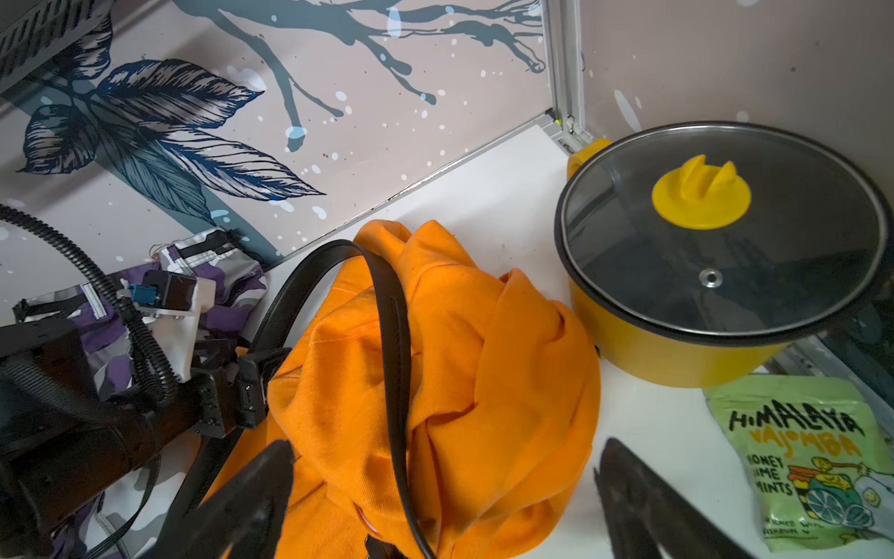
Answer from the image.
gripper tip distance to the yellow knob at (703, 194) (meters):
0.202
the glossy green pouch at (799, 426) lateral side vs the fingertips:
right
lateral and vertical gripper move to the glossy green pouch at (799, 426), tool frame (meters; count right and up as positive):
[0.246, -0.097]
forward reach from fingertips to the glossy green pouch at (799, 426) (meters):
0.091
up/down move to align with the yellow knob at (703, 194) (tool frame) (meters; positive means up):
0.045
